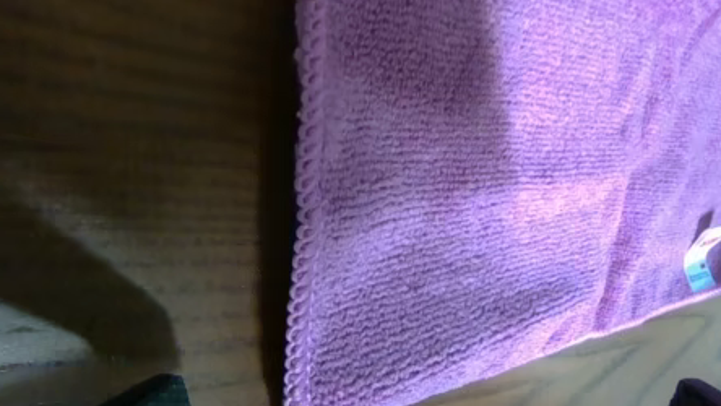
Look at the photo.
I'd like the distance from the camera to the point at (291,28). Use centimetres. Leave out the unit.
10.2
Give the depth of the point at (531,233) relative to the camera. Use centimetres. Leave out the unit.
15.4
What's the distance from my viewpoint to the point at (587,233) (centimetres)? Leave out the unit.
17.4
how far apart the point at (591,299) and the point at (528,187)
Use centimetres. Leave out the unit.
6.1
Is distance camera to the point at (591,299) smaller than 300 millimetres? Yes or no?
yes
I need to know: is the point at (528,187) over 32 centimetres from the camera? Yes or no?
no
